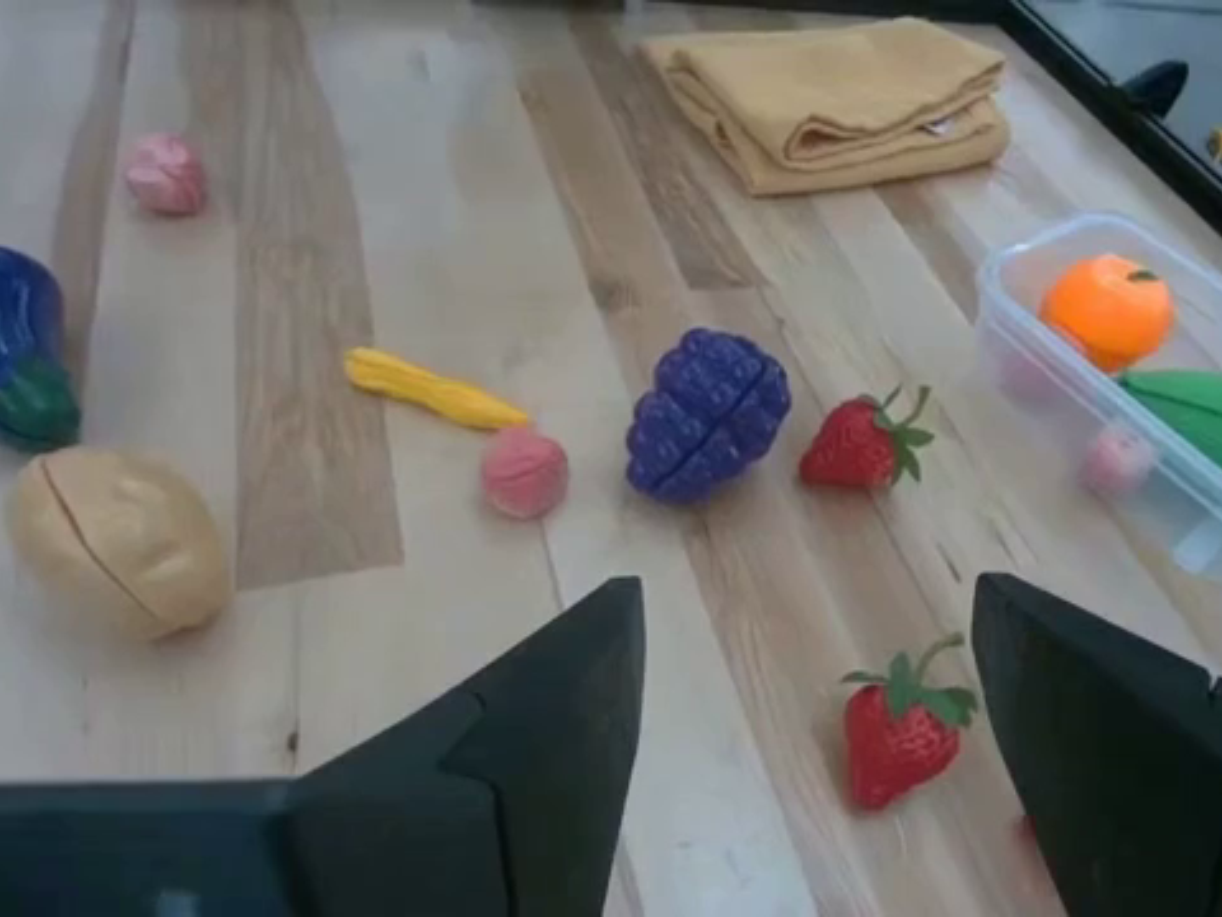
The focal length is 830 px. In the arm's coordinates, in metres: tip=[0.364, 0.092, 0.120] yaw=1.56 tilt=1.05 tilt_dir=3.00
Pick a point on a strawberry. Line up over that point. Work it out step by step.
Strawberry: at (902, 714)
Spot straight below the gripper: (652, 866)
Offset right in the picture: about 0.064 m
Offset up in the picture: about 0.036 m
Picture right, in the arm's axes = (cos(yaw), sin(yaw)) = (cos(1.56), sin(1.56)) = (0.011, 1.000)
Picture up, in the arm's axes = (-sin(yaw), cos(yaw)) = (-1.000, 0.011)
Move = offset right * picture right + offset up * picture up = 0.064 * (0.011, 1.000) + 0.036 * (-1.000, 0.011) = (-0.035, 0.064) m
New position = tip + move = (0.364, 0.092) + (-0.035, 0.064) = (0.329, 0.156) m
Distance to move = sqrt((-0.035)^2 + 0.064^2) = 0.073 m
Lined up already (within 0.02 m)? 0.073 >= 0.02, so no
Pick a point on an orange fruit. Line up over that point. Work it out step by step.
Orange fruit: at (1106, 306)
Spot straight below the gripper: (652, 866)
Offset right in the picture: about 0.178 m
Offset up in the picture: about 0.222 m
Picture right, in the arm's axes = (cos(yaw), sin(yaw)) = (cos(1.56), sin(1.56)) = (0.011, 1.000)
Picture up, in the arm's axes = (-sin(yaw), cos(yaw)) = (-1.000, 0.011)
Move = offset right * picture right + offset up * picture up = 0.178 * (0.011, 1.000) + 0.222 * (-1.000, 0.011) = (-0.220, 0.180) m
New position = tip + move = (0.364, 0.092) + (-0.220, 0.180) = (0.144, 0.272) m
Distance to move = sqrt((-0.220)^2 + 0.180^2) = 0.284 m
Lined up already (within 0.02 m)? 0.284 >= 0.02, so no
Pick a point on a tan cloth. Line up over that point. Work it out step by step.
Tan cloth: at (828, 105)
Spot straight below the gripper: (652, 866)
Offset right in the picture: about 0.066 m
Offset up in the picture: about 0.361 m
Picture right, in the arm's axes = (cos(yaw), sin(yaw)) = (cos(1.56), sin(1.56)) = (0.011, 1.000)
Picture up, in the arm's axes = (-sin(yaw), cos(yaw)) = (-1.000, 0.011)
Move = offset right * picture right + offset up * picture up = 0.066 * (0.011, 1.000) + 0.361 * (-1.000, 0.011) = (-0.360, 0.070) m
New position = tip + move = (0.364, 0.092) + (-0.360, 0.070) = (0.004, 0.162) m
Distance to move = sqrt((-0.360)^2 + 0.070^2) = 0.367 m
Lined up already (within 0.02 m)? 0.367 >= 0.02, so no
